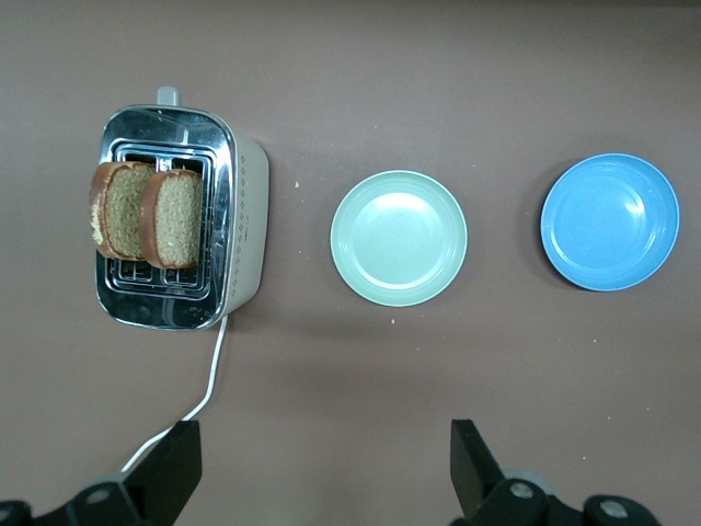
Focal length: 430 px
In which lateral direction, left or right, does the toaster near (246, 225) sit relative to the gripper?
left
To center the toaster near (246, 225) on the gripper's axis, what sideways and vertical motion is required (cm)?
left: 12.5 / up: 8.3
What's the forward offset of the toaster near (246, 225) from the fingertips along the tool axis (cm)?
37.4
